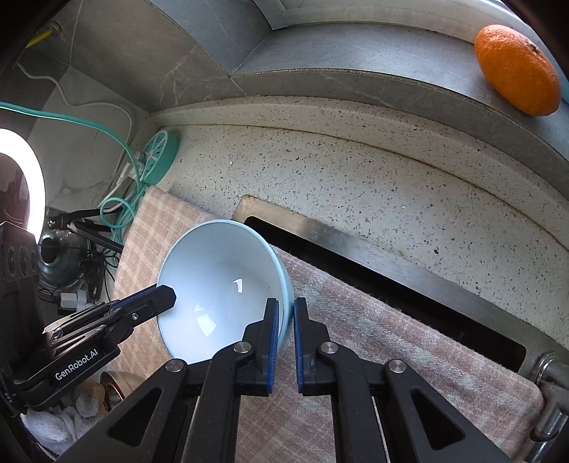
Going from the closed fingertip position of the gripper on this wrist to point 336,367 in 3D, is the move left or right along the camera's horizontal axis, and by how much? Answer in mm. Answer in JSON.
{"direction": "right", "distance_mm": 17}

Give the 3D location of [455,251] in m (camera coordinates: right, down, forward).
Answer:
(0.145, 0.003, 0.148)

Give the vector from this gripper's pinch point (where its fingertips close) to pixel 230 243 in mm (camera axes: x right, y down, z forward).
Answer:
(-39, -40, 22)

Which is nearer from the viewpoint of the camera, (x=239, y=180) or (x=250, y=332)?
(x=250, y=332)

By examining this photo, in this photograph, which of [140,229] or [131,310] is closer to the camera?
[131,310]

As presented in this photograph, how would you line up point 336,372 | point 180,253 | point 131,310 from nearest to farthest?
point 336,372, point 131,310, point 180,253

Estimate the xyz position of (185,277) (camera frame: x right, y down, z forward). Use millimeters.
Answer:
(-80, 24, 163)

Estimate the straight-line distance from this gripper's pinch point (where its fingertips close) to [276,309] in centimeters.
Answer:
2.2

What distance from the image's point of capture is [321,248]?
0.649 ft

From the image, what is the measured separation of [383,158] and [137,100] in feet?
1.619

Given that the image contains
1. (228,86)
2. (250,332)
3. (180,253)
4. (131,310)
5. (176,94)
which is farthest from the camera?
(176,94)

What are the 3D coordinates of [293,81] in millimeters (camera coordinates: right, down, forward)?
(7, -159, 167)

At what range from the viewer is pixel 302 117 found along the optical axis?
0.203 metres

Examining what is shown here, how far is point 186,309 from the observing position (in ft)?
0.529

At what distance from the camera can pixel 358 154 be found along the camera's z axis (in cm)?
20.1

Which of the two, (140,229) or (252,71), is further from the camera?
(140,229)

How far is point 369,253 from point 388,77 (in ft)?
0.480

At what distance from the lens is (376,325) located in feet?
0.449

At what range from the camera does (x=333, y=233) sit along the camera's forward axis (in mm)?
196

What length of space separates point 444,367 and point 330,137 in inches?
9.48

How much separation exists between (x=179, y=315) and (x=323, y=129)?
0.746 ft

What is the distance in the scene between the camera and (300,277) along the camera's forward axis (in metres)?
0.170

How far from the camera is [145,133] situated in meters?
0.402

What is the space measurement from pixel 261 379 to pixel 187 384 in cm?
2.7

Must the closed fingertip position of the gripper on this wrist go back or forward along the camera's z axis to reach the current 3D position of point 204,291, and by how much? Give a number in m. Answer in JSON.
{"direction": "forward", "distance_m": 0.038}

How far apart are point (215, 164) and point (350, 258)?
227 millimetres

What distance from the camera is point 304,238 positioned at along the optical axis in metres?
0.207
